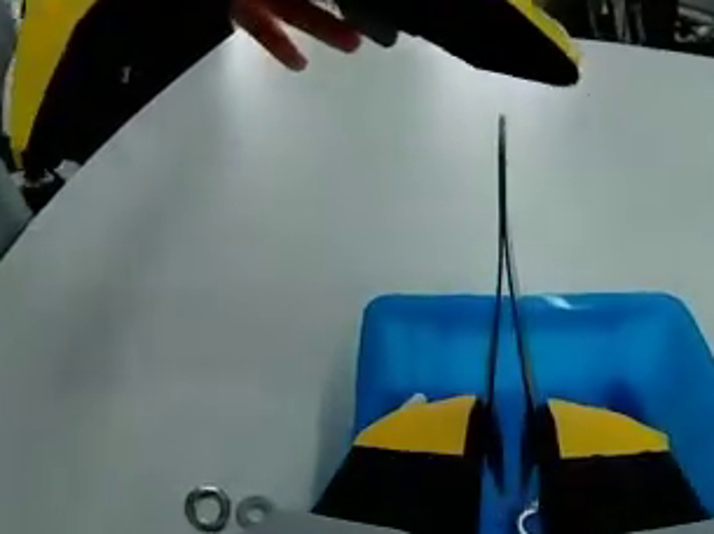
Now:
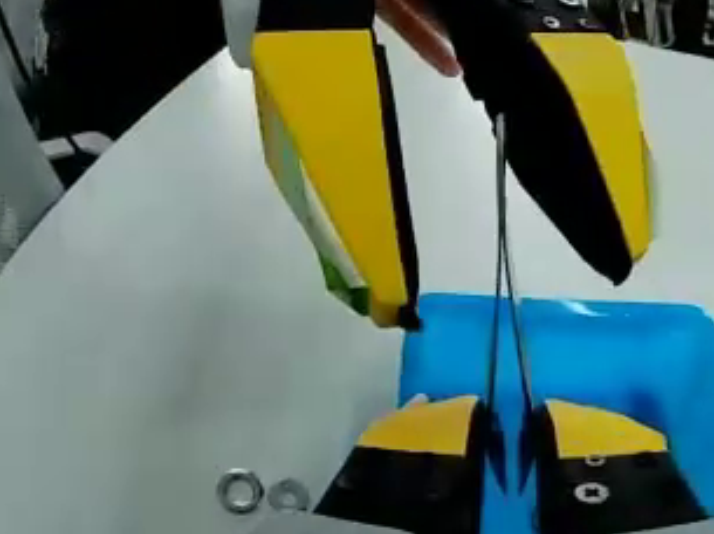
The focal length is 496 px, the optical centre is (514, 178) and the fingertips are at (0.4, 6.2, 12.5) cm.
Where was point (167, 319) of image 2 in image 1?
[135, 335]
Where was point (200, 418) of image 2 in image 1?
[167, 434]
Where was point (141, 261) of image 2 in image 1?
[110, 277]
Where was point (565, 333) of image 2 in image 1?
[542, 328]
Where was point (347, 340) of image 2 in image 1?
[318, 347]
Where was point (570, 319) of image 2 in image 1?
[547, 314]
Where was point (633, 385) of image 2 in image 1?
[609, 377]
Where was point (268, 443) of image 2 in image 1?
[236, 459]
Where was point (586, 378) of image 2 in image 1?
[564, 372]
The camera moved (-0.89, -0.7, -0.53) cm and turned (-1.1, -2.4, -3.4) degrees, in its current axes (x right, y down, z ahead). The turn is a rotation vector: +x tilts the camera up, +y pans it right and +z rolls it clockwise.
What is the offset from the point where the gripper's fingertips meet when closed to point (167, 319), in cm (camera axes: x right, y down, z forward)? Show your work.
Same point in image 1: (135, 335)
Lens distortion: too large to triangulate
Depth: about 19.3 cm
Right of the camera: about -17.1 cm
Down from the camera: about 6.9 cm
Offset = (right, down, depth) - fingertips = (-17.1, 6.9, 19.3) - (0.4, 6.2, 12.5) = (-17.5, 0.7, 6.8) cm
Between the fingers? no
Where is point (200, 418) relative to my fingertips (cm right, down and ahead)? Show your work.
Same point in image 1: (167, 434)
Lens distortion: too large to triangulate
Depth: about 15.7 cm
Right of the camera: about -13.0 cm
Down from the camera: about 9.9 cm
Offset = (right, down, depth) - fingertips = (-13.0, 9.9, 15.7) - (0.4, 6.2, 12.5) = (-13.4, 3.7, 3.2) cm
Between the fingers? no
